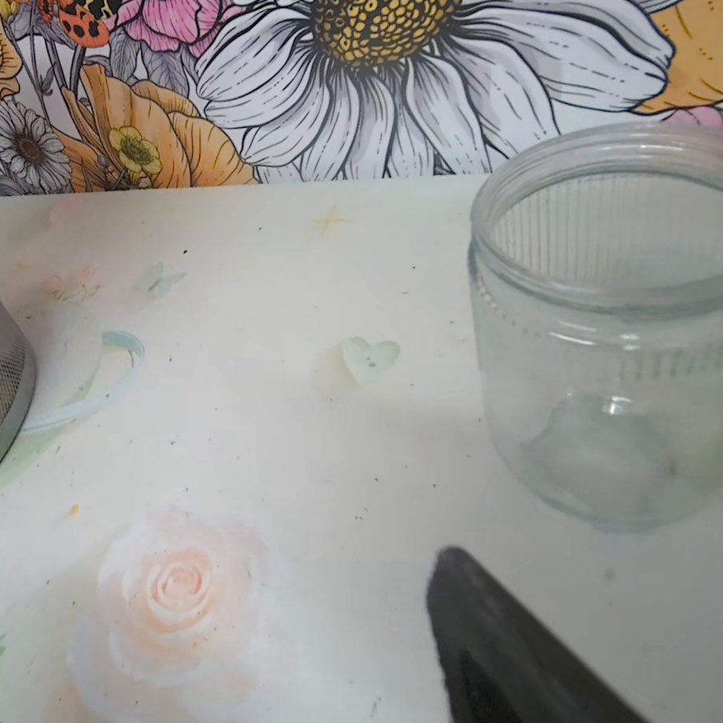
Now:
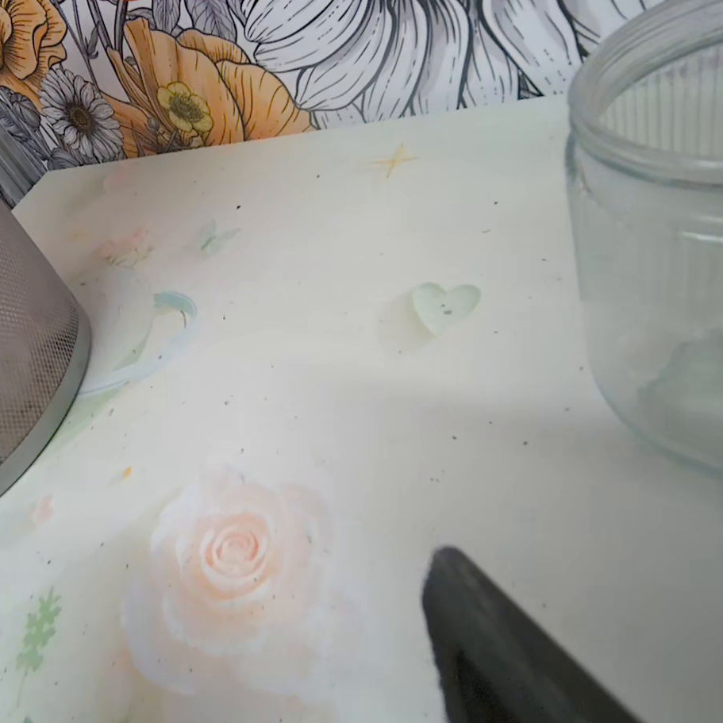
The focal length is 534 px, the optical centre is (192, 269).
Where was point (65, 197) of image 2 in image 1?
[9, 226]
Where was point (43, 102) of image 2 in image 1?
out of view
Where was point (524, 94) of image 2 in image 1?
[438, 170]
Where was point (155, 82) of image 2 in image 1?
[108, 124]
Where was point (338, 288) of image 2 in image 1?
[277, 337]
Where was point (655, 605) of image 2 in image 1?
hidden
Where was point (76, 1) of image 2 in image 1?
[34, 41]
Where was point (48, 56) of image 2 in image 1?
[0, 88]
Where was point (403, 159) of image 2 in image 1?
[336, 219]
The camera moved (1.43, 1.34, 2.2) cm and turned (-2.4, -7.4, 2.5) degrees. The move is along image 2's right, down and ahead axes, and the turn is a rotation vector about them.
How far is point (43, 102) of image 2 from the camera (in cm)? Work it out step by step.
Same point in image 1: out of view, so can't triangulate
Depth ≈ 66.5 cm
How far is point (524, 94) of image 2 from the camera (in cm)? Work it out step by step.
Same point in image 1: (438, 170)
Lens distortion: small, but non-square pixels can throw off triangulation
Depth ≈ 37.2 cm
